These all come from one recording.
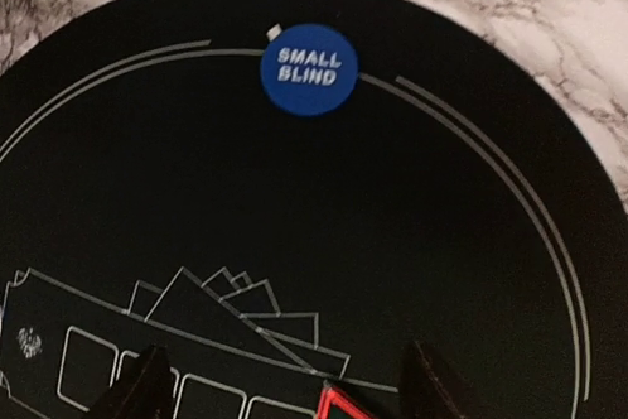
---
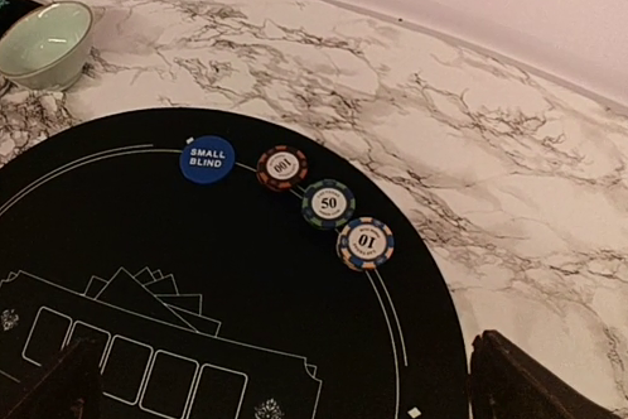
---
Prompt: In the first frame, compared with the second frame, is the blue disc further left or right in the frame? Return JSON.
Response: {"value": "right"}

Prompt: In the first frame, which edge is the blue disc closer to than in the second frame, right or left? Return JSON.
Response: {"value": "right"}

